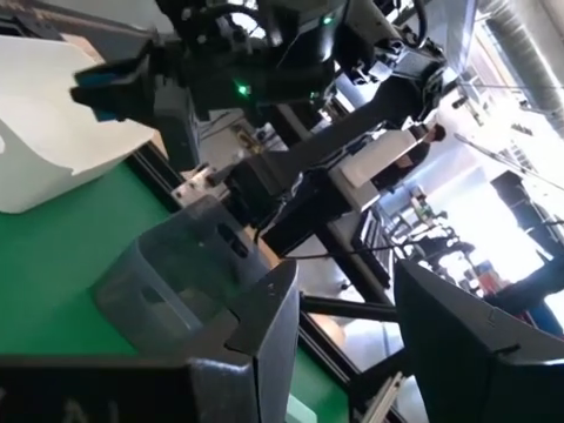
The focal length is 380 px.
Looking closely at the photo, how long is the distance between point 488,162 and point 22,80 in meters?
4.640

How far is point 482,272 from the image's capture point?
386.7 cm

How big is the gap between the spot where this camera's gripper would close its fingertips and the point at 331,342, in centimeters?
58.5

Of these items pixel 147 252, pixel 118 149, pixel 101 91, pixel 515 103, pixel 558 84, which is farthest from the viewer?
pixel 515 103

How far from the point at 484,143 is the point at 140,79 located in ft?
15.595

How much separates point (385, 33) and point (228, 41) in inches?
5.30

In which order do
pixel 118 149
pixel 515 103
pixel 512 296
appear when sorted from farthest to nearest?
pixel 515 103 > pixel 512 296 > pixel 118 149

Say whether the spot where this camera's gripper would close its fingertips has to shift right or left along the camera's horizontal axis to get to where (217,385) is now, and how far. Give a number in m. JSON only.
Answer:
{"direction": "left", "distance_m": 0.025}

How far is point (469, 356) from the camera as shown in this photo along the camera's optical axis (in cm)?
6.2

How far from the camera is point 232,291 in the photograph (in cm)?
50.2

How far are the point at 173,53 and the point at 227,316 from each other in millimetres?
296

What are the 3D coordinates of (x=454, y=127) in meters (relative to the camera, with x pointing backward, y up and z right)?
(-4.444, 1.012, 2.071)

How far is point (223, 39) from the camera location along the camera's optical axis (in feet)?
0.952

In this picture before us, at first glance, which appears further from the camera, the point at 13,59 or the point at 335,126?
the point at 335,126

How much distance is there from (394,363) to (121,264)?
454 millimetres

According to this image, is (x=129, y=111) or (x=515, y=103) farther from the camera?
(x=515, y=103)

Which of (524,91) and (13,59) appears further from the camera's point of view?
(524,91)

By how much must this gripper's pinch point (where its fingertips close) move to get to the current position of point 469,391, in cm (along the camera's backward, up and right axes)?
(4.6, -1.1, 1.4)

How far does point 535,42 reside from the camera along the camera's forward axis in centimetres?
329.5

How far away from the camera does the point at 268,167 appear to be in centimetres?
53.6

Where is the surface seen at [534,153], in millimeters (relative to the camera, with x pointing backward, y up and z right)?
(-3938, 634, 2740)

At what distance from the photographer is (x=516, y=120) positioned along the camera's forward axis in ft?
13.118

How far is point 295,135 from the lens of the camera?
0.974 metres

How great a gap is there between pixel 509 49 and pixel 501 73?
12.45 inches

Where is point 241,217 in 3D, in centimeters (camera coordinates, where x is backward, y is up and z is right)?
(-56.8, -1.0, -5.9)

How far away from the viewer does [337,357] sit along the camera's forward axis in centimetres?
64.0

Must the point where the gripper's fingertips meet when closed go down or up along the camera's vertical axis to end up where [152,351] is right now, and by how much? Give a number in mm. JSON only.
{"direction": "down", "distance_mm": 111}
